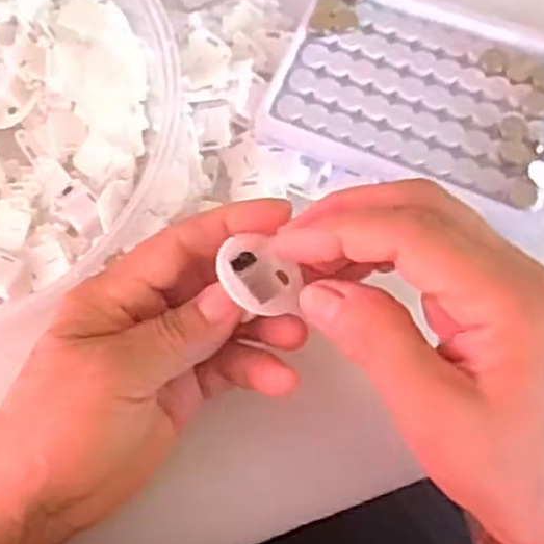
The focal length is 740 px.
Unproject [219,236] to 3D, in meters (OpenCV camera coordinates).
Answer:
(-0.020, -0.013, 0.272)

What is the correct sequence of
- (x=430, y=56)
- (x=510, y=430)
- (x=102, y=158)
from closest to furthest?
1. (x=510, y=430)
2. (x=102, y=158)
3. (x=430, y=56)

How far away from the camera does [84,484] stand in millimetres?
248

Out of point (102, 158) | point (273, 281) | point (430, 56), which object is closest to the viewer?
point (273, 281)

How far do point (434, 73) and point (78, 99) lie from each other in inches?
6.44

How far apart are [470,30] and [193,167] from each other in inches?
5.73

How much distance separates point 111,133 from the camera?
1.092ft

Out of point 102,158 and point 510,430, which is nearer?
point 510,430

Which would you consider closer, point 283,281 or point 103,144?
point 283,281

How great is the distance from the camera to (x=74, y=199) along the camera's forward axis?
0.315m

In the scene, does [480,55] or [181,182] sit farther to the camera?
[480,55]

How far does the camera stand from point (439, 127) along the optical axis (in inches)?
14.09

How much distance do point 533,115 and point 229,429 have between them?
0.193 metres

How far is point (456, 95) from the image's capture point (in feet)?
1.199

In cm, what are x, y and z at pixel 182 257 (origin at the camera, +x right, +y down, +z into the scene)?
(-3.4, -0.5, 27.2)

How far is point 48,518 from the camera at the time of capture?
251 millimetres

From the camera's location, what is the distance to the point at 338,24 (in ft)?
1.210

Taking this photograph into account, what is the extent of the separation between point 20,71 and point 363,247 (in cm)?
18.7

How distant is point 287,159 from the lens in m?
0.350

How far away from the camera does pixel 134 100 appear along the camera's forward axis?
0.338 metres

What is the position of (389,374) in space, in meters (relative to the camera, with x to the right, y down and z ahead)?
(0.035, 0.033, 0.243)

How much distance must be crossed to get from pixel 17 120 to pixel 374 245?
0.626 feet
